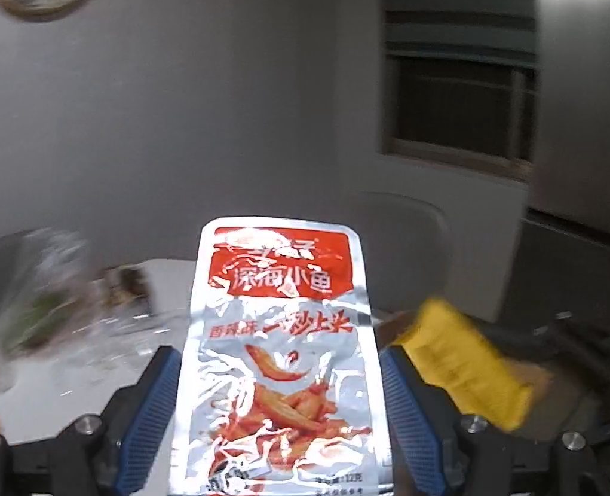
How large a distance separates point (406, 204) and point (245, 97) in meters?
0.82

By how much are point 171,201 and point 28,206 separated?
21.54 inches

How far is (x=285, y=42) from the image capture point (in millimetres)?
1524

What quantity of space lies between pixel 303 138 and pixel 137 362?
5.043ft

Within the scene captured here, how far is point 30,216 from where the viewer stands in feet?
2.90

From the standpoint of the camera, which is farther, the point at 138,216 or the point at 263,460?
the point at 138,216

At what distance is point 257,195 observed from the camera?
1.68 meters

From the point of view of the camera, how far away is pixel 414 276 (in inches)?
44.07

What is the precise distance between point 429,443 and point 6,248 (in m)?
1.08

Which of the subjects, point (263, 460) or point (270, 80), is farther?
point (270, 80)

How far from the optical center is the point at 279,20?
4.749 feet

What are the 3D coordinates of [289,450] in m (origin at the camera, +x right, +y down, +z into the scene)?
(-0.004, 0.060, 0.097)

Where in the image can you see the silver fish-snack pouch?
(278,377)

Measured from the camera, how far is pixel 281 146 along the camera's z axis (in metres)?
1.72

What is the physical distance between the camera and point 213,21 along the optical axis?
1.20 metres

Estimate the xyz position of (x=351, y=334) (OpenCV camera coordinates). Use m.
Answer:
(0.016, 0.030, 0.125)

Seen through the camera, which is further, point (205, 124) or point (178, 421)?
point (205, 124)

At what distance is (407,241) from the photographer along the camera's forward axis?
1.12 m
